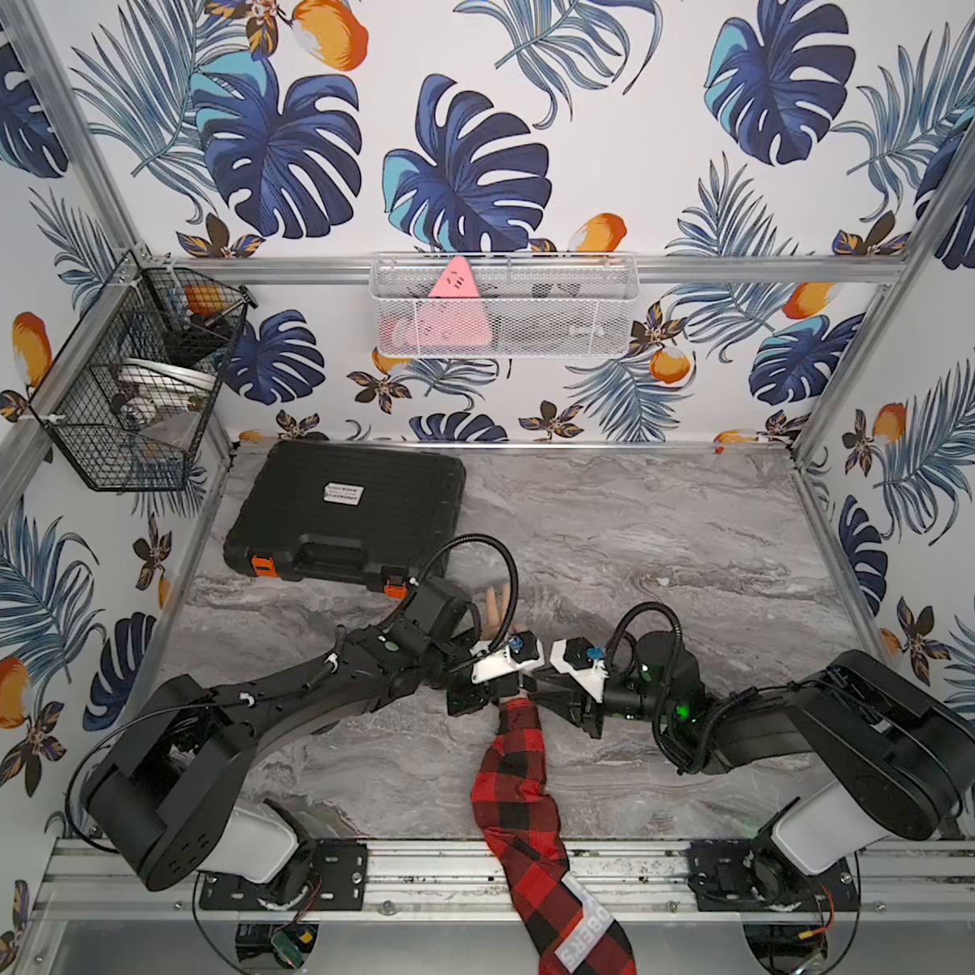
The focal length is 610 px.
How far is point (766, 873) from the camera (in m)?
0.667
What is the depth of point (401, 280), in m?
0.945
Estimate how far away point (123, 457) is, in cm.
84.6
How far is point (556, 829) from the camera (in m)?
0.775
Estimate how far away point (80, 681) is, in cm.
83.4
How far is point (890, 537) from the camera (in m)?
1.008
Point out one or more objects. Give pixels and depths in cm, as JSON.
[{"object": "black plastic tool case", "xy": [367, 512], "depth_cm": 106.7}, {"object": "pink triangle card", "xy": [453, 315], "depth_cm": 92.8}, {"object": "black wire basket", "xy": [130, 400], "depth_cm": 84.5}]
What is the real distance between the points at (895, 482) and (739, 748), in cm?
62.6
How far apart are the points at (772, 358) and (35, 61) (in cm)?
116.9
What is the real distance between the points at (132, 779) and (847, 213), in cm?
112.8
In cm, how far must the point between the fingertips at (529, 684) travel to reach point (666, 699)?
20.3
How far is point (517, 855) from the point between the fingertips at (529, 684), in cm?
21.0
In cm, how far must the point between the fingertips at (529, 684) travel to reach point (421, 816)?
22.5
